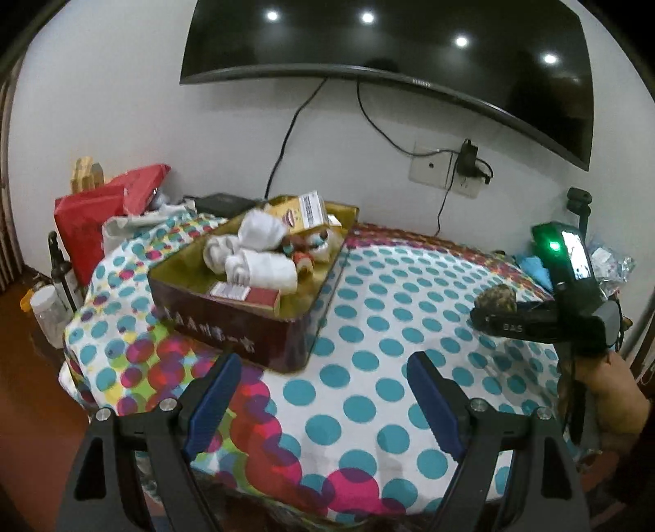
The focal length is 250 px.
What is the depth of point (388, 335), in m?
0.244
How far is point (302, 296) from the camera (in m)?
0.281
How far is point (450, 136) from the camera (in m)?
0.426
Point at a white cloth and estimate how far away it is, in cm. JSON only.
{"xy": [249, 268], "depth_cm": 22.9}
